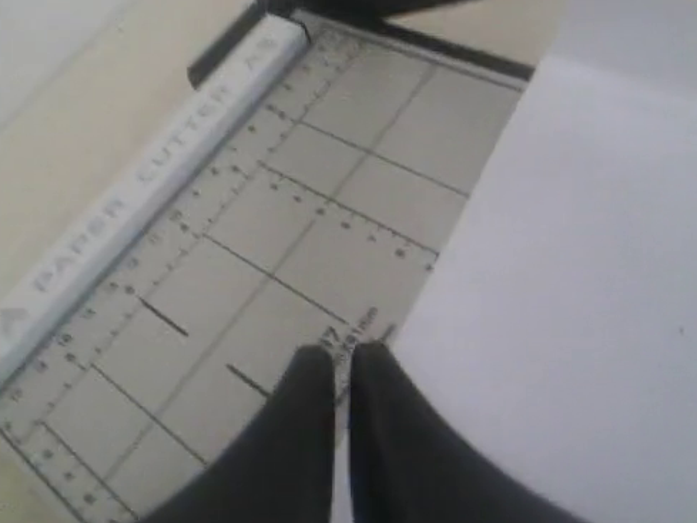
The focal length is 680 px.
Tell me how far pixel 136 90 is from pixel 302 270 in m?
0.171

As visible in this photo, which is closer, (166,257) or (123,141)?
(166,257)

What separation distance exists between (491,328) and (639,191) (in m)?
0.054

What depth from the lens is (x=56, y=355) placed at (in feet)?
0.676

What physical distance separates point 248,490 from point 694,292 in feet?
0.432

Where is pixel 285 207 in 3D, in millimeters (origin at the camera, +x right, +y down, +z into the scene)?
(-20, -17, 212)

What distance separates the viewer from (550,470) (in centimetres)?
15.6

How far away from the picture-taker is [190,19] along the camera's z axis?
1.105ft

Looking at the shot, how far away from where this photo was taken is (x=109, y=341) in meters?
0.204

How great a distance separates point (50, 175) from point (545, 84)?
21.7 cm

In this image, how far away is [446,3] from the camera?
0.211m

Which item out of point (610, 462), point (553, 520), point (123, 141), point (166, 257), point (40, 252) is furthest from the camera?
point (123, 141)

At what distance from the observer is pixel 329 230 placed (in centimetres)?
20.4

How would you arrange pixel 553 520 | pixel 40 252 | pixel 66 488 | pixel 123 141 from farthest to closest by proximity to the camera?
pixel 123 141
pixel 40 252
pixel 66 488
pixel 553 520

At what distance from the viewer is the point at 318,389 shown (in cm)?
10.7

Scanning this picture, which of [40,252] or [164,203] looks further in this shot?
[40,252]

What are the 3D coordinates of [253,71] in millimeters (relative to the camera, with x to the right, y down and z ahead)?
(-33, -66, 235)

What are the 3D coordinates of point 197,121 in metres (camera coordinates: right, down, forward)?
(-0.051, -0.047, 0.230)

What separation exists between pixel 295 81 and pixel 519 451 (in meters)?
0.143

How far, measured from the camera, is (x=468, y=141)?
0.206m

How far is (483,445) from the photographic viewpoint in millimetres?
163

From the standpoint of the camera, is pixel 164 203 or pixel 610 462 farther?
pixel 164 203

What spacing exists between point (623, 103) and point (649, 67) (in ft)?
0.047
